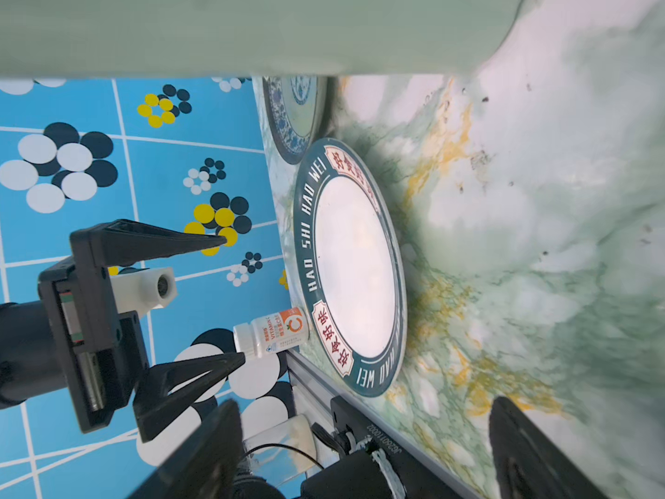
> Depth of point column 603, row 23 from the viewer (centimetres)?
8.6 cm
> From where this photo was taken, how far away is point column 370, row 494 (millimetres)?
62 mm
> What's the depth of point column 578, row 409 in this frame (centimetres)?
11.0 cm
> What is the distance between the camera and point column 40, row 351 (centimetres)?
20.2 cm
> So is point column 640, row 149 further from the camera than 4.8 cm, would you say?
yes
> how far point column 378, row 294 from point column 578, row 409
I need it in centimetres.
12.8 cm
